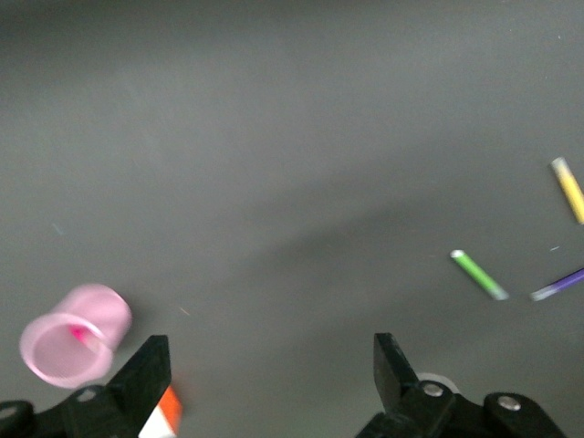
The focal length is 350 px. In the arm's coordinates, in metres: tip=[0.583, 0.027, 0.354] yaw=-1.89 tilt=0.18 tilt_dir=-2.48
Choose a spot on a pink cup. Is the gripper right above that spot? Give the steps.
Pink cup: pixel (69, 344)
Where the gripper would land: (251, 221)
Offset right in the picture ≈ -0.253 m
Offset up in the picture ≈ -0.153 m
Picture right, in the arm's axes = (cos(yaw), sin(yaw)) = (cos(-1.89), sin(-1.89)) = (-0.314, -0.949)
Picture up, in the arm's axes = (-sin(yaw), cos(yaw)) = (0.949, -0.314)
Move = offset right · picture right + offset up · picture up = -0.253 · (-0.314, -0.949) + (-0.153) · (0.949, -0.314) = (-0.066, 0.288) m
Target = tip + move = (0.583, 0.027) + (-0.066, 0.288) = (0.517, 0.315) m
Distance to move = √((-0.066)² + 0.288²) = 0.295 m
Lined up (within 0.02 m)? 0.295 ≥ 0.02, so no
